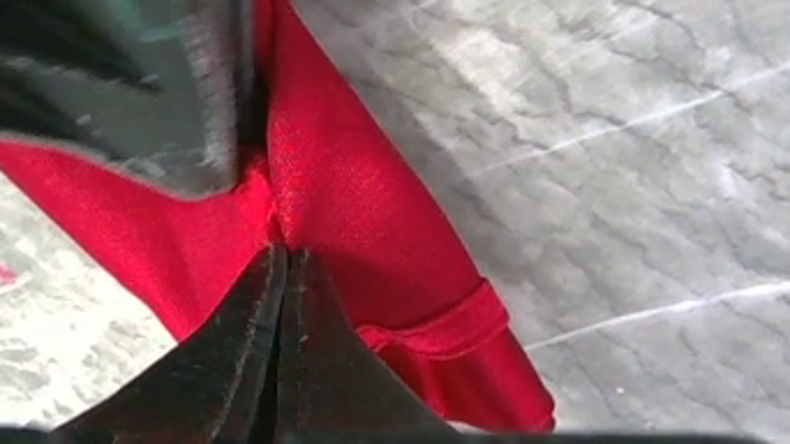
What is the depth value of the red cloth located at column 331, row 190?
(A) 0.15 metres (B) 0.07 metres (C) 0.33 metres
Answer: A
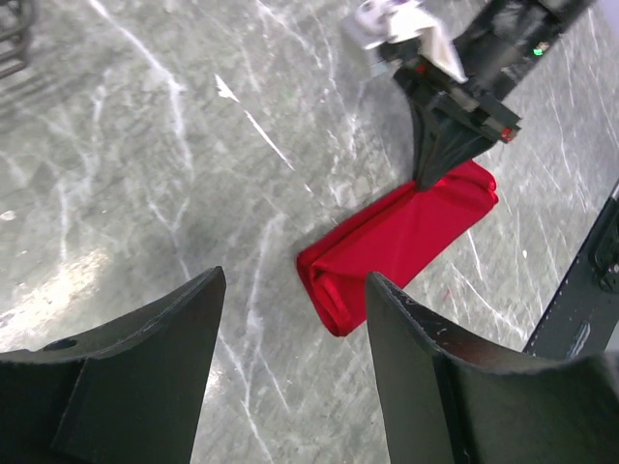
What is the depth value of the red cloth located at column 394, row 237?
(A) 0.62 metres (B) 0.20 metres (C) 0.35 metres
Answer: C
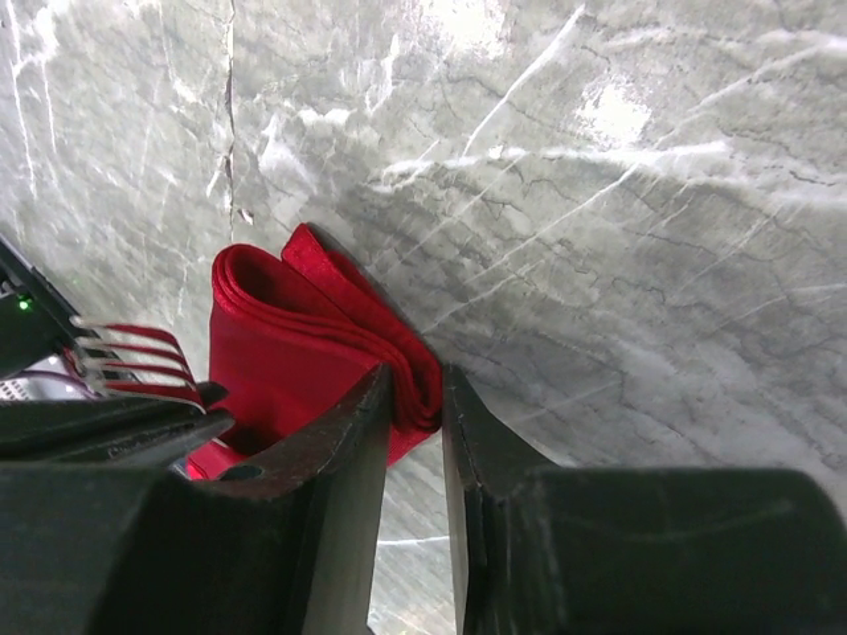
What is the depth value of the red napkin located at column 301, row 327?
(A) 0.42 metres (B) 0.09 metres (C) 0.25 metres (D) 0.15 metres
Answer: D
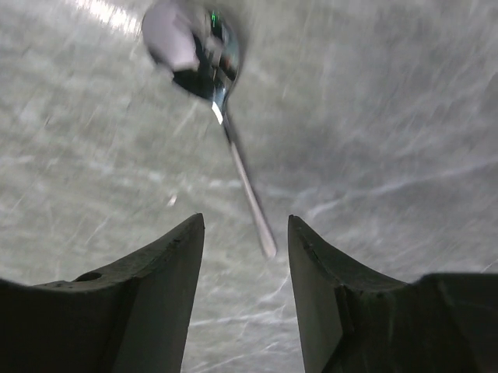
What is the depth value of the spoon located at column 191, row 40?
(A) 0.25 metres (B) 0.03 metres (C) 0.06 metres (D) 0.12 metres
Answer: D
